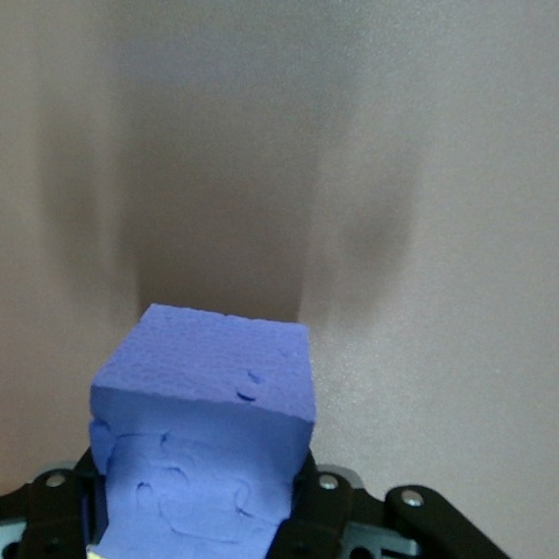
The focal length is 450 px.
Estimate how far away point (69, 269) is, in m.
0.194
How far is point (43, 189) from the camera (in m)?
0.187
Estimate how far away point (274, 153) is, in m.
0.168
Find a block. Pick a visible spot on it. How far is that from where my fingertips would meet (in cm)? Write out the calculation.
Where the fingertips would meet: pixel (204, 454), depth: about 16.4 cm
Block: pixel (202, 401), depth: about 11.5 cm
Ahead = object depth - fingertip depth = 11.5 - 16.4 = -4.9 cm
Right of the fingertips: about 0.2 cm
Down from the fingertips: about -3.3 cm
Distance = sqrt(ahead^2 + right^2 + down^2) = sqrt((-4.9)^2 + 0.2^2 + (-3.3)^2) = 5.9 cm
